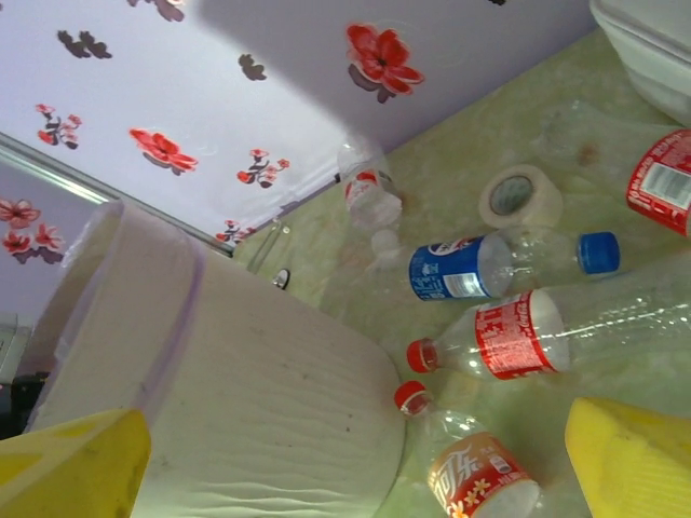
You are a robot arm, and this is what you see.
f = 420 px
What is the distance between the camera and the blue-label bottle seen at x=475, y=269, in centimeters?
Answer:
35.4 centimeters.
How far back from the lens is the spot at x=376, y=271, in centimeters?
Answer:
45.3 centimeters.
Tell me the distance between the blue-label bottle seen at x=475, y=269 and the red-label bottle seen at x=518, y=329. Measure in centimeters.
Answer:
7.1 centimeters.
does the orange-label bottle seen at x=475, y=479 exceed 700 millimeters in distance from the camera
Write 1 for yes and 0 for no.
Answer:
0
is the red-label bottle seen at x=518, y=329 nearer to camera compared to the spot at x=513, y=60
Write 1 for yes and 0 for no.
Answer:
1
